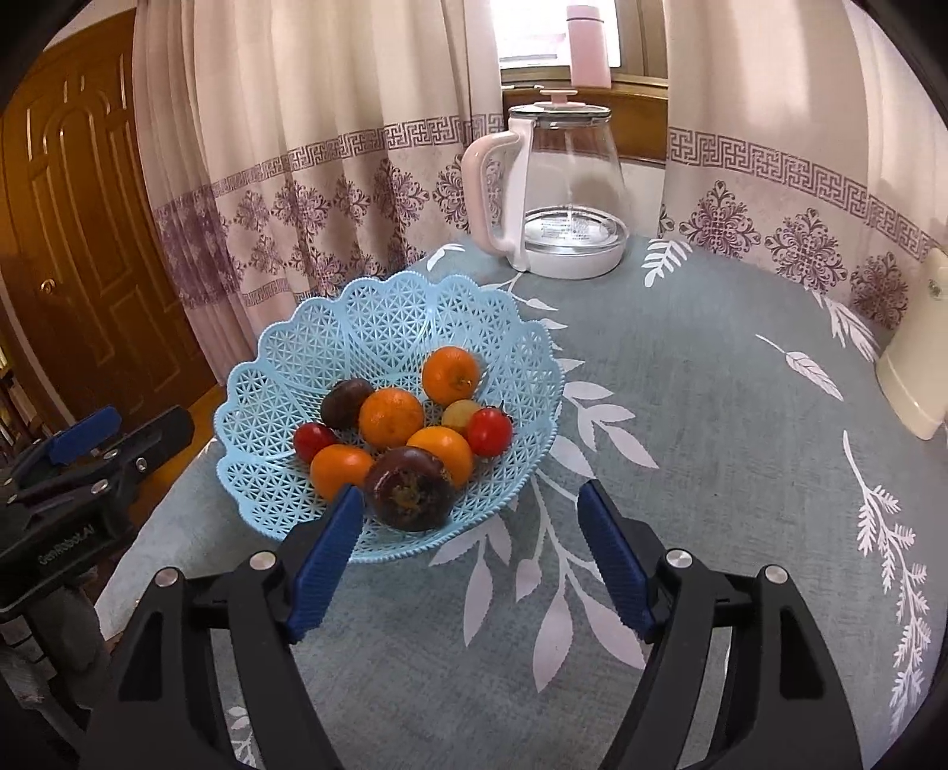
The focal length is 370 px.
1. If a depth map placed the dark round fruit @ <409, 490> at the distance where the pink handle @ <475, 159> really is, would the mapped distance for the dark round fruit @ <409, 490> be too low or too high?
too high
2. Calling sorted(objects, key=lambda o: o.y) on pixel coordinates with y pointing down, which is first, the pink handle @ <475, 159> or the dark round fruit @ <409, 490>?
the pink handle
